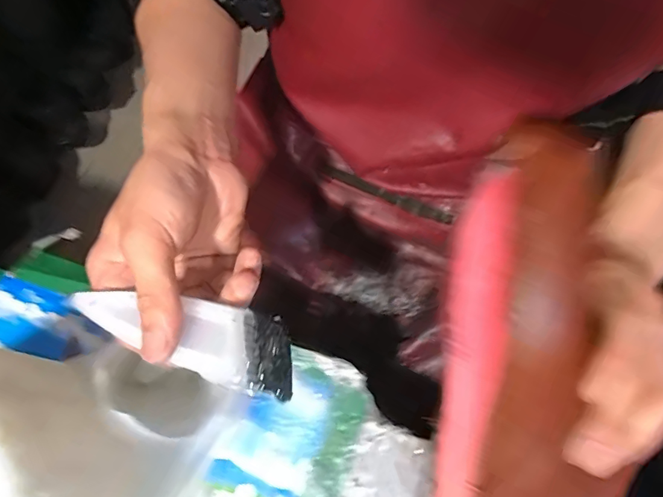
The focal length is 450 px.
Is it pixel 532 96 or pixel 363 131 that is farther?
pixel 363 131

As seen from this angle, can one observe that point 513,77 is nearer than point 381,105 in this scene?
Yes

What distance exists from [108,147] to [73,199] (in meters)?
0.19

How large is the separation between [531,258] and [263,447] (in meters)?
0.25

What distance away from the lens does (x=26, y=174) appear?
113.6cm

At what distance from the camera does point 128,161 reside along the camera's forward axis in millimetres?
1418

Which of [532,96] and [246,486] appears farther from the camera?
[246,486]

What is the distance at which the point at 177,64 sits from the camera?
315mm

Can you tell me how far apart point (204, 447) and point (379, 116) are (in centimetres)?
29.6

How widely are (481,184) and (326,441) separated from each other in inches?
9.07

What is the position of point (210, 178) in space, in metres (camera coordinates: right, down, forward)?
(-0.075, -0.044, 0.281)

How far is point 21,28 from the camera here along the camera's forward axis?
3.263 feet

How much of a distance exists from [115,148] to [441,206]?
1226 millimetres

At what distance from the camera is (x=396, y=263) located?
1.705 feet

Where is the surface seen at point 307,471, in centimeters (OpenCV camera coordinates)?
(-1.9, 17.3, 35.1)

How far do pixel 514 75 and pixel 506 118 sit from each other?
3.5 centimetres

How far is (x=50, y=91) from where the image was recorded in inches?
44.12

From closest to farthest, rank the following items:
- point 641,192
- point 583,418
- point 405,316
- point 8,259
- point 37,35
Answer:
point 583,418 < point 641,192 < point 405,316 < point 37,35 < point 8,259

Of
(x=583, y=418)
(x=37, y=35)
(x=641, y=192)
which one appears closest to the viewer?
(x=583, y=418)

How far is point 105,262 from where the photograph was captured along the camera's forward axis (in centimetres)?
27.0

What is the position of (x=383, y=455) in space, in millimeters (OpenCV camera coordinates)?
(42, 165, 362)

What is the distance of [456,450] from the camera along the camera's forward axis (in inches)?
11.31

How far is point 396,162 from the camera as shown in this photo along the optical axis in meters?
0.40
